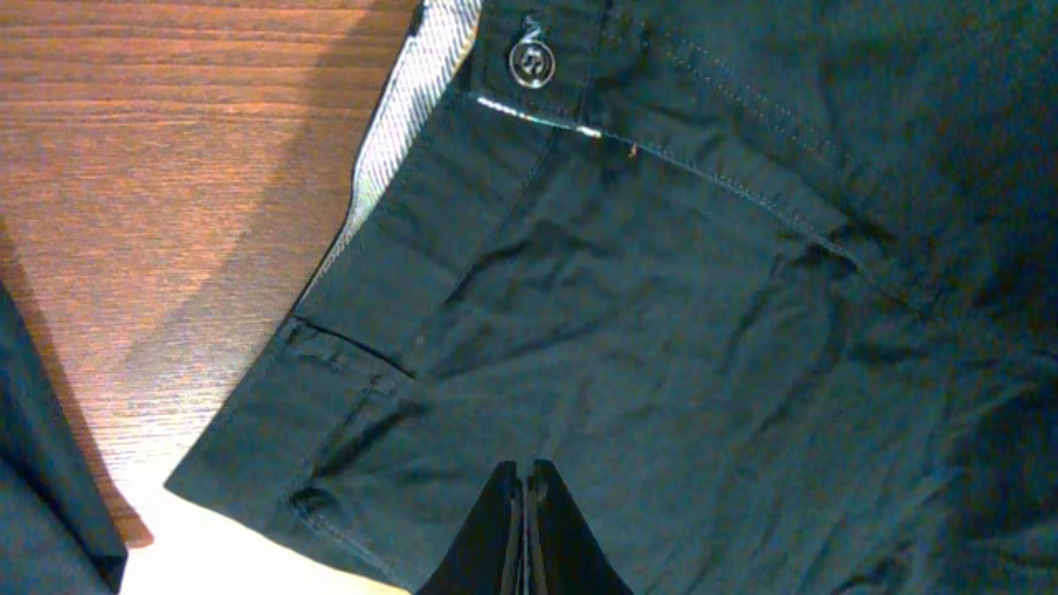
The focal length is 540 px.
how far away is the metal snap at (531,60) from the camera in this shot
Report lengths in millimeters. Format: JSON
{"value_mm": 175}
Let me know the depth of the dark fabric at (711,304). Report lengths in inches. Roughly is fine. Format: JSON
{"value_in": 9}
